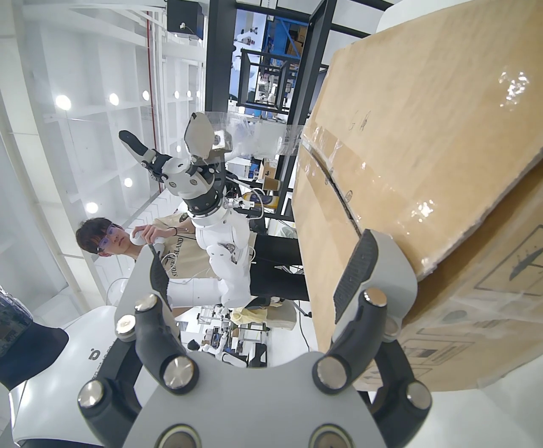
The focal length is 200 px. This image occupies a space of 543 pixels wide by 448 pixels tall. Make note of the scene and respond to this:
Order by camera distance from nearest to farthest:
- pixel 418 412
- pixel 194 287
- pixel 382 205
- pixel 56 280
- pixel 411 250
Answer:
pixel 418 412 → pixel 411 250 → pixel 382 205 → pixel 194 287 → pixel 56 280

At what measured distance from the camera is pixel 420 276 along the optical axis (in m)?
0.084

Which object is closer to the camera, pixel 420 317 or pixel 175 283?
pixel 420 317

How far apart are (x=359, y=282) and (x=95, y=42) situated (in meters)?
4.427

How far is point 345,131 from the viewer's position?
18.4 centimetres

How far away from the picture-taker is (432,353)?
11.5 cm

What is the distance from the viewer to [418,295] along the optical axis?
9.3cm

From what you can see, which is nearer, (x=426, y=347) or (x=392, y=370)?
(x=392, y=370)

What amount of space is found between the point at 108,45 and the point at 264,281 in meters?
4.360

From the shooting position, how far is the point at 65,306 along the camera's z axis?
2104mm

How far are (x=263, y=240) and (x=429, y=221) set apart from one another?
0.840m

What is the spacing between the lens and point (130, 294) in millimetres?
85

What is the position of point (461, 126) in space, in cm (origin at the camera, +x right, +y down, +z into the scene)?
(7.9, -3.9, 7.5)

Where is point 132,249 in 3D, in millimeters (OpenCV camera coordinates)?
(-651, 132, 1025)

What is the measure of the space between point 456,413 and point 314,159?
320 millimetres

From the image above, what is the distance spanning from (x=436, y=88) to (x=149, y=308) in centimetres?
15.7

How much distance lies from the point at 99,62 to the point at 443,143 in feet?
14.453

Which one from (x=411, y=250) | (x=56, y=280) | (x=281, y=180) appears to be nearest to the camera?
(x=411, y=250)

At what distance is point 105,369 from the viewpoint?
65 mm

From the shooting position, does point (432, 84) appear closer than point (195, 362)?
No

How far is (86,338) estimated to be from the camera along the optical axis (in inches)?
14.84

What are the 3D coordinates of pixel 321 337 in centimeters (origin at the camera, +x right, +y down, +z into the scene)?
(4.8, 9.4, 16.9)

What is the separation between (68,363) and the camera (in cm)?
33.8
